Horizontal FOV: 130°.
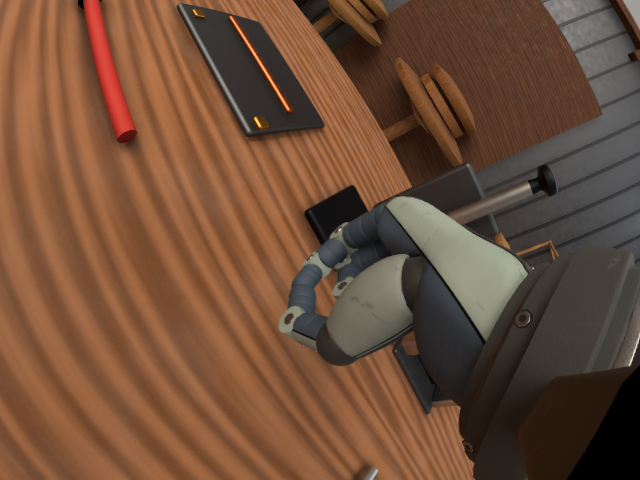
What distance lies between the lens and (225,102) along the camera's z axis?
0.253 meters

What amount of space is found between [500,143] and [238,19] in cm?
247.7

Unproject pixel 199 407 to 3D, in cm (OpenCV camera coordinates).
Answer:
(-7.5, 10.5, 14.4)

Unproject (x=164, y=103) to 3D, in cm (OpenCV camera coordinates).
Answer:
(-13.2, -11.6, 19.6)

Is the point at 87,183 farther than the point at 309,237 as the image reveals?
No

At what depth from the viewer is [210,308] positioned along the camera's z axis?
17.8cm

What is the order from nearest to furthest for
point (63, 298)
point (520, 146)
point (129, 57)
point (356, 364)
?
point (63, 298) < point (129, 57) < point (356, 364) < point (520, 146)

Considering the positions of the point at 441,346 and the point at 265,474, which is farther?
the point at 265,474

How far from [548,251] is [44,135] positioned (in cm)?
317.8

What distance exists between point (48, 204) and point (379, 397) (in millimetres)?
344

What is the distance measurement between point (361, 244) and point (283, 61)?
0.349m

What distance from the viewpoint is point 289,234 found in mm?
262

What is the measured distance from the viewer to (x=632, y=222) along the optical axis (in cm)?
154.0

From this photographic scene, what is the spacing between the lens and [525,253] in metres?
2.305

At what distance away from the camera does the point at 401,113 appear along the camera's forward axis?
2.372m

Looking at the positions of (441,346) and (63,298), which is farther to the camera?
(63,298)

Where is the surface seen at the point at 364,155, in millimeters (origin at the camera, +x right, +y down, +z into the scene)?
(76, -145, 467)

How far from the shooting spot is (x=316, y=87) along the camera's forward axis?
0.427 meters

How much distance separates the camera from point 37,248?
3.95 inches

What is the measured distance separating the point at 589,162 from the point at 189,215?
301.9 centimetres

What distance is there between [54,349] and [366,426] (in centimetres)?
27.8

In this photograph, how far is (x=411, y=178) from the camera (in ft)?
8.456

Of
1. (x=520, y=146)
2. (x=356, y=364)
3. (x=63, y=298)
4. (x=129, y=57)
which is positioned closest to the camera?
(x=63, y=298)
